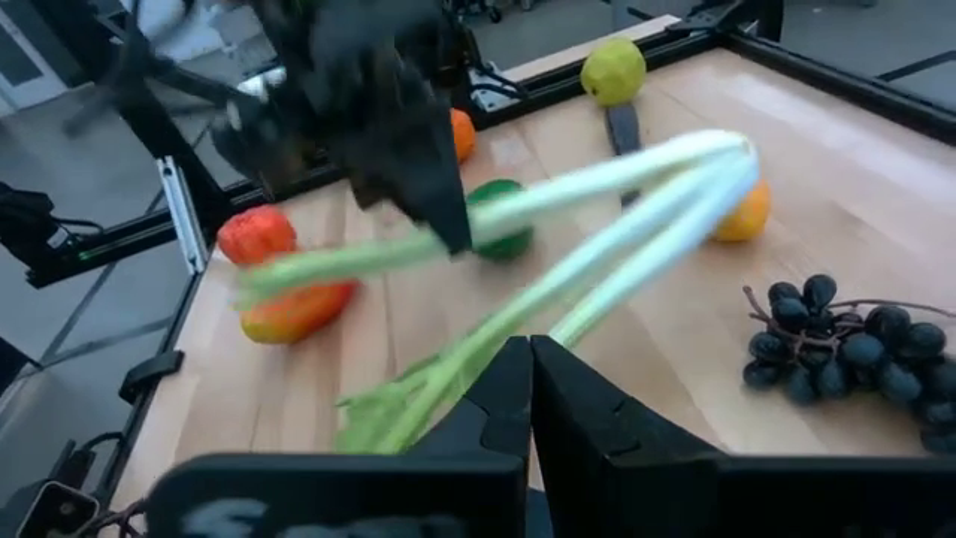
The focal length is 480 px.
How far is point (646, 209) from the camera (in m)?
0.26
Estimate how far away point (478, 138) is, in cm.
62.0
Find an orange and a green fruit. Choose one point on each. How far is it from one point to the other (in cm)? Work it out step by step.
Orange: pixel (741, 226), depth ≈ 35.1 cm
Green fruit: pixel (616, 67), depth ≈ 54.4 cm
Gap in the image plane ≈ 20.2 cm
Depth gap = 54.4 − 35.1 = 19.3 cm
Total distance = √(gap in the image plane² + depth gap²) = √(20.2² + 19.3²) = 27.9 cm
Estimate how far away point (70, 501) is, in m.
0.32
